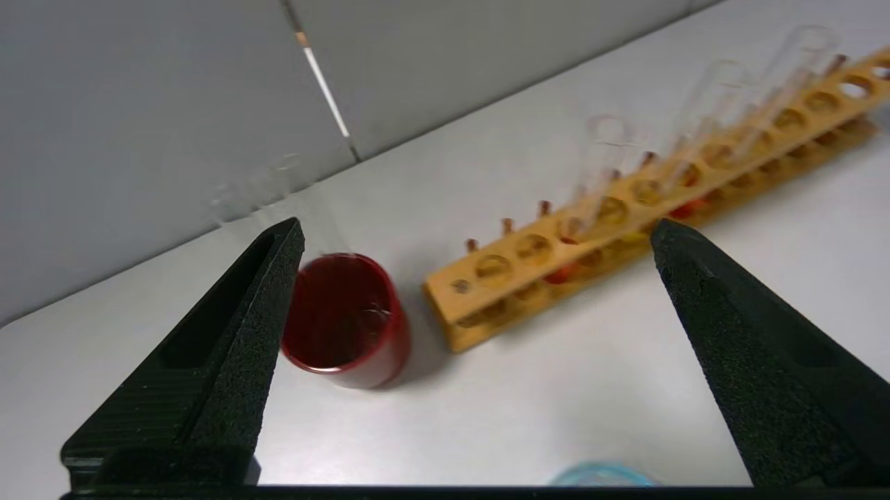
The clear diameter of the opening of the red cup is 7.4 centimetres.
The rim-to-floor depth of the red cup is 8.4 centimetres.
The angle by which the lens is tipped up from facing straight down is 28 deg.
